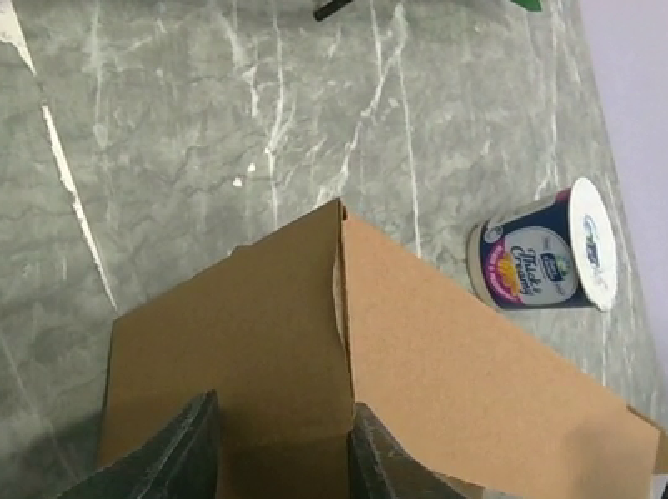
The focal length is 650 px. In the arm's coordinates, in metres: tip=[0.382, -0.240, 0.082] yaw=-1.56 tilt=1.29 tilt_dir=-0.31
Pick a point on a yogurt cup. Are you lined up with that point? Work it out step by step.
Yogurt cup: at (540, 256)
Going straight down, the gripper lands at: (281, 414)
Gap right in the image: about 0.210 m
Gap up in the image: about 0.109 m
Image right, in the arm's axes = (cos(yaw), sin(yaw)) = (cos(-1.56), sin(-1.56)) = (0.011, -1.000)
Image up, in the arm's axes = (-sin(yaw), cos(yaw)) = (1.000, 0.011)
Move = gap right * image right + gap up * image up = 0.210 * (0.011, -1.000) + 0.109 * (1.000, 0.011) = (0.111, -0.209) m
Target = tip + move = (0.382, -0.240) + (0.111, -0.209) = (0.493, -0.449) m
Distance to move = sqrt(0.111^2 + (-0.209)^2) = 0.237 m
Lined up (within 0.02 m)? 0.237 >= 0.02, so no
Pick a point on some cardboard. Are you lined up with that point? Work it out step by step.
Cardboard: at (319, 316)
Going straight down, the gripper lands at: (281, 414)
Gap right in the image: about -0.004 m
Gap up in the image: about 0.019 m
Image right, in the arm's axes = (cos(yaw), sin(yaw)) = (cos(-1.56), sin(-1.56)) = (0.011, -1.000)
Image up, in the arm's axes = (-sin(yaw), cos(yaw)) = (1.000, 0.011)
Move = gap right * image right + gap up * image up = -0.004 * (0.011, -1.000) + 0.019 * (1.000, 0.011) = (0.019, 0.004) m
Target = tip + move = (0.382, -0.240) + (0.019, 0.004) = (0.401, -0.236) m
Distance to move = sqrt(0.019^2 + 0.004^2) = 0.019 m
Lined up (within 0.02 m)? 0.019 < 0.02, so yes
